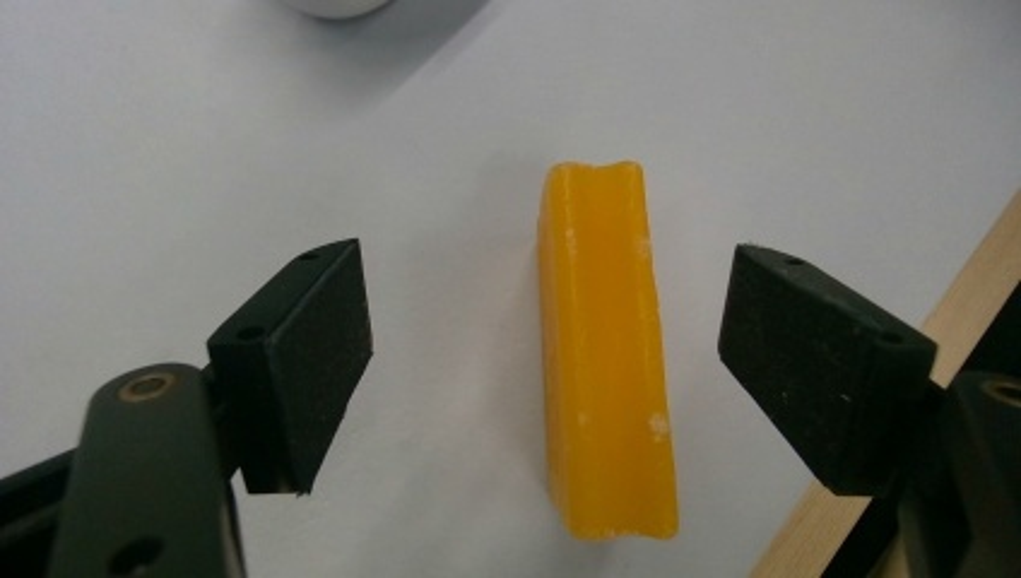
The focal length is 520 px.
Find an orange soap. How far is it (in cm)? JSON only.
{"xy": [608, 415], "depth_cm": 14.0}
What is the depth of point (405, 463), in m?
0.197
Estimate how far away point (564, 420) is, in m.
0.143
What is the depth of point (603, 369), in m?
0.144
